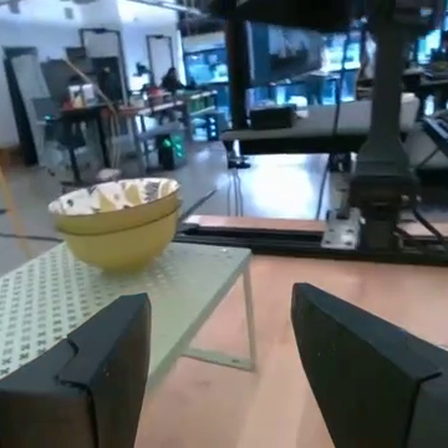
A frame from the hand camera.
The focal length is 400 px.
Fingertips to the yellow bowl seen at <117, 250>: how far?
~22.7 cm.
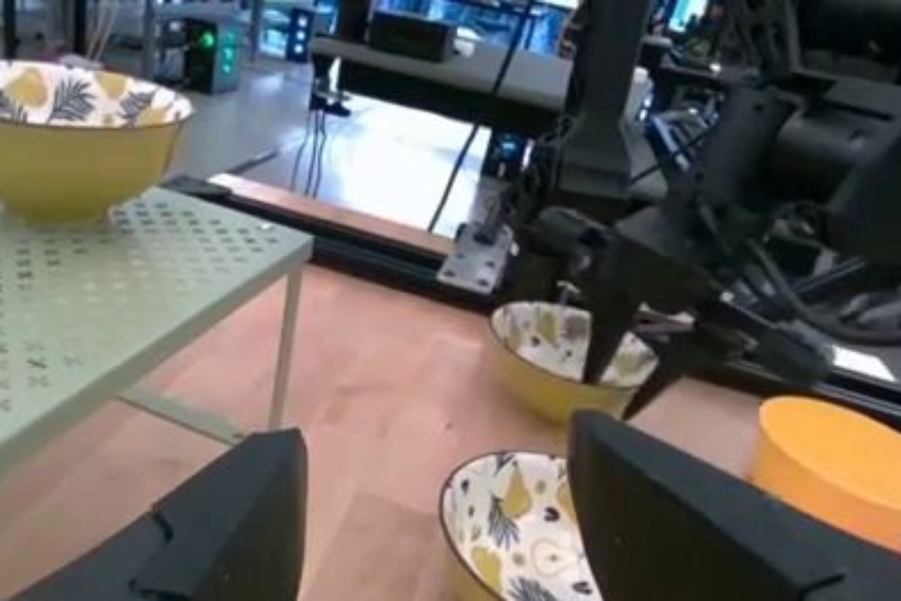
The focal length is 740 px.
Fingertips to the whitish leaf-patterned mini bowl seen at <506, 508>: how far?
~29.0 cm.
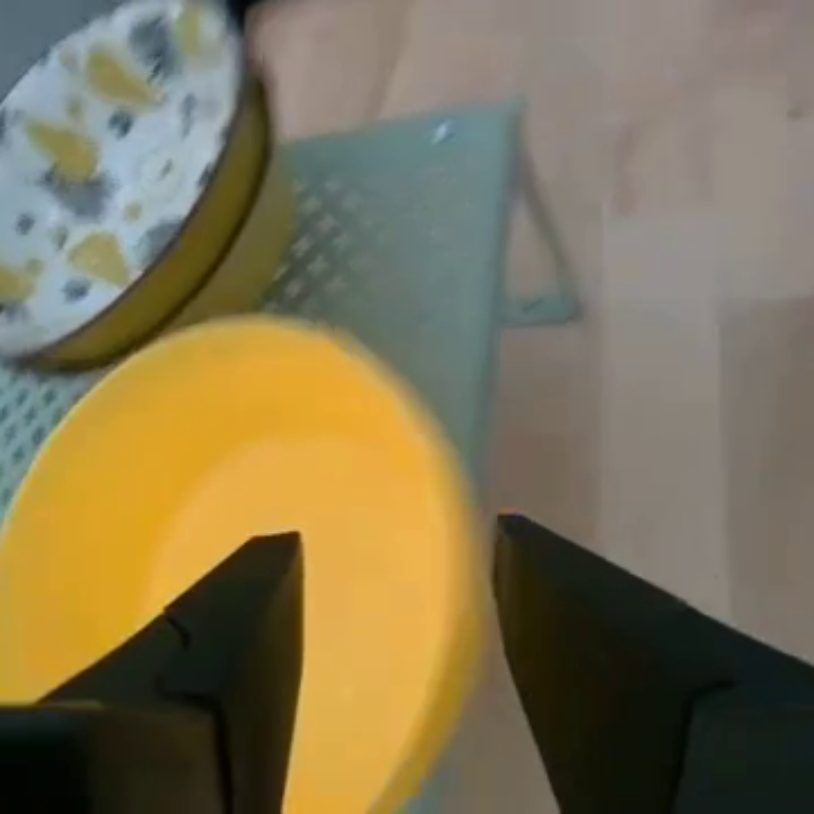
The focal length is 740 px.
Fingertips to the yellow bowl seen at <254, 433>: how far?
~9.5 cm.
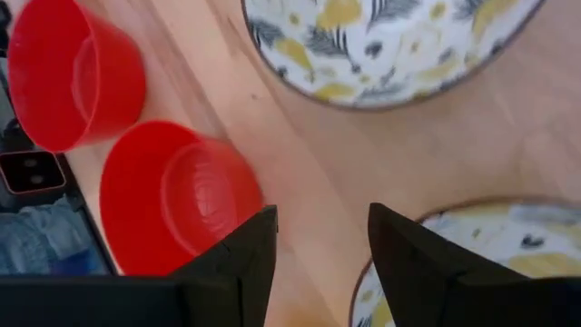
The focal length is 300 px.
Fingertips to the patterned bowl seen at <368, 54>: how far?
~9.3 cm.
